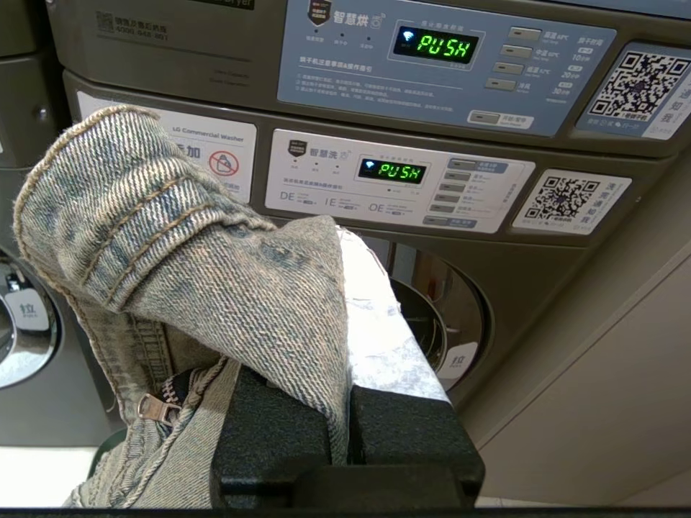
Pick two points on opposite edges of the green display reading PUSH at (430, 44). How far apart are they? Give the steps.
Actual size ≈ 7.0 cm
Endpoints: (396, 39), (474, 51)
Size in pixels = √((474 - 396)² + (51 - 39)²) = 79 px
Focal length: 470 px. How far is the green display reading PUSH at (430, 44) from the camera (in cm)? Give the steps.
Depth = focal length × actual size / size in pixels = 470 × 7.0 / 79 = 41.6 cm
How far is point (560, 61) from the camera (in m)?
0.42
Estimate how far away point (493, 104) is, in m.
0.45
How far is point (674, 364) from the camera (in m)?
0.76
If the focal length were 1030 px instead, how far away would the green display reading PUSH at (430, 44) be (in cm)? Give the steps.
Depth = focal length × actual size / size in pixels = 1030 × 7.0 / 79 = 91.3 cm
